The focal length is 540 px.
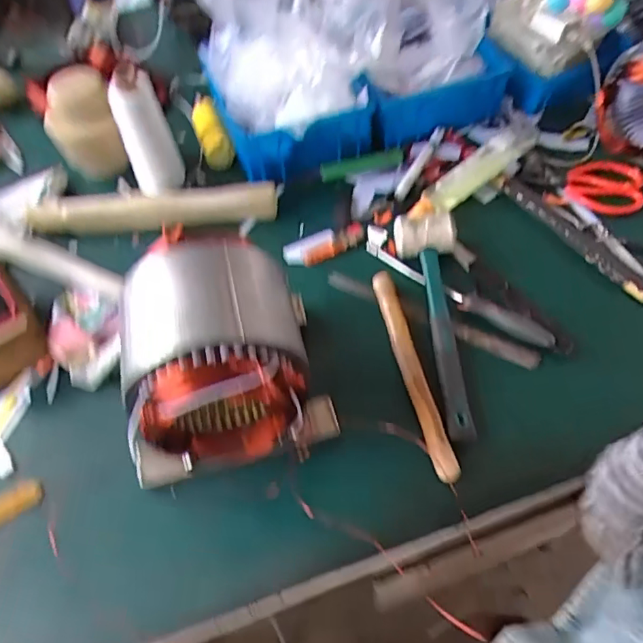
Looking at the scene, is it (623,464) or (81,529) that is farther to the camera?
(81,529)

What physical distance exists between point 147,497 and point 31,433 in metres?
0.155

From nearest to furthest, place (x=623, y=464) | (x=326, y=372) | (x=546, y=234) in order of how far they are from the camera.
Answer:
(x=623, y=464) → (x=326, y=372) → (x=546, y=234)

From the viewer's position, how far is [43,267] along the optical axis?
68.9 centimetres

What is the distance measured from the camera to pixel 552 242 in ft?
2.203

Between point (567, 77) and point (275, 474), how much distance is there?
689 millimetres

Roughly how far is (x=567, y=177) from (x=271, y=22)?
44.5 cm

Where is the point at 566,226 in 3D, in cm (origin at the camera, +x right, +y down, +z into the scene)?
(30.7, -11.9, 68.0)

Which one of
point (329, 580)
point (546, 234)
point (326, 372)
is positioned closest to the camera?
point (329, 580)

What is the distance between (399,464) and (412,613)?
72.6 cm

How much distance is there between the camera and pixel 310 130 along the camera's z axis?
68.5 cm

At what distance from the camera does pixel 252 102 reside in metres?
0.796

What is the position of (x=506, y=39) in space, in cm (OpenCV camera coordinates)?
(26.3, -40.0, 77.0)

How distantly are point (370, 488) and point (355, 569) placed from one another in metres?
0.073

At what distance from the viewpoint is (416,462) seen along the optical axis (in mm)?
521

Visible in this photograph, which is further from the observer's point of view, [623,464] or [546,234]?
[546,234]

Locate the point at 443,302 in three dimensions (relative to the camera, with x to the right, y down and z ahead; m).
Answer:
(0.139, -0.021, 0.618)

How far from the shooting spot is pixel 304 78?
67.7 cm

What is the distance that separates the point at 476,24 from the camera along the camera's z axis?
0.723 m

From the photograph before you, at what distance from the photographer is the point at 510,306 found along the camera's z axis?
0.616 meters

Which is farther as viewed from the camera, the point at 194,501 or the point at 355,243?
the point at 355,243

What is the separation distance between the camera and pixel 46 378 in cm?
59.8

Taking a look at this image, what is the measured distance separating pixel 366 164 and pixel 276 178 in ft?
0.425
